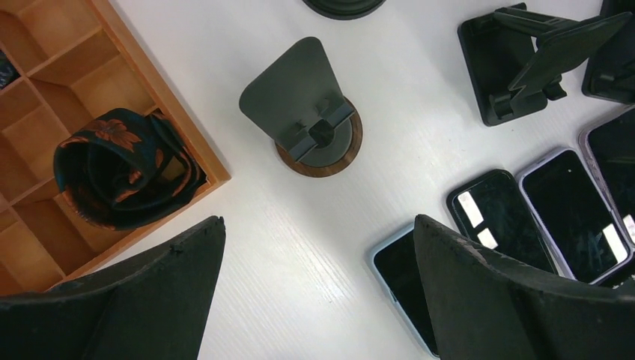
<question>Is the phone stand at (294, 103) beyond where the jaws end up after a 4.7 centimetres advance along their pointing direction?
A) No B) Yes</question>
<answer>B</answer>
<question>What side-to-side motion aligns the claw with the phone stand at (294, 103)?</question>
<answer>1.8 centimetres left</answer>
